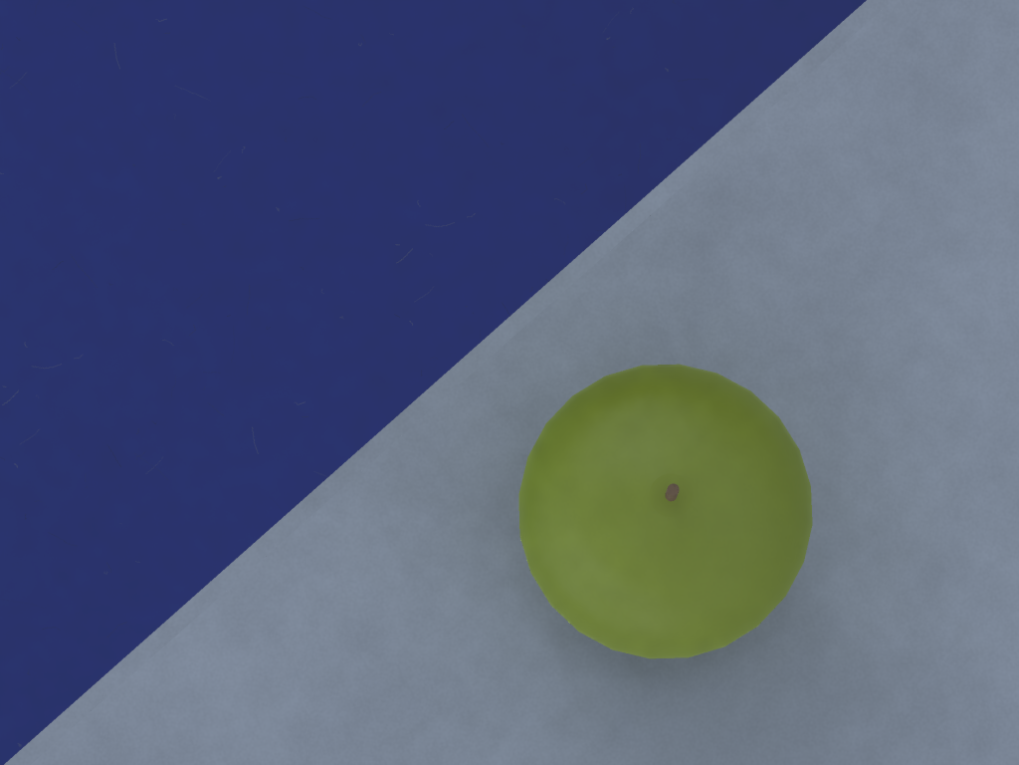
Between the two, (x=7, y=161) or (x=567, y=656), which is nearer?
(x=567, y=656)

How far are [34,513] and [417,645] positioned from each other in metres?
0.645

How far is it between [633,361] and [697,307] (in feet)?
0.063

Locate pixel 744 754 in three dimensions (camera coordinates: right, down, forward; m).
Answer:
(0.053, 0.083, 0.787)

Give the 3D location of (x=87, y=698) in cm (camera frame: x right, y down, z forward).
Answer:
(-9.5, 7.1, 78.9)

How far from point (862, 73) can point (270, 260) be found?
643 millimetres

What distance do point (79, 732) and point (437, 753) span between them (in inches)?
3.16

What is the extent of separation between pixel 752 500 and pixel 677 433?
0.021 meters

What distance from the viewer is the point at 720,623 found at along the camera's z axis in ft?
2.450

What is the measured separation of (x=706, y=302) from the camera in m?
0.803

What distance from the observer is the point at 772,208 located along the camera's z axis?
0.806 meters

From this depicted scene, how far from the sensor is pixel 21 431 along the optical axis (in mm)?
1418

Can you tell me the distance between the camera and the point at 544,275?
4.683 feet

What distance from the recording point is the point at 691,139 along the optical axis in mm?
1436

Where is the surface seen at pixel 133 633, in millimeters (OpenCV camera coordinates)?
(-150, 100, 1406)

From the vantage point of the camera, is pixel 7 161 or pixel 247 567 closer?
pixel 247 567

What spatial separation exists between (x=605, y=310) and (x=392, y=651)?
9.1 cm

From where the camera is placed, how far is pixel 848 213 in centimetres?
80.6

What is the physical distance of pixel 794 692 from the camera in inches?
31.07

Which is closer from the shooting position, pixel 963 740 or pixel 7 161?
pixel 963 740

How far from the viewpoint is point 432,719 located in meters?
0.788
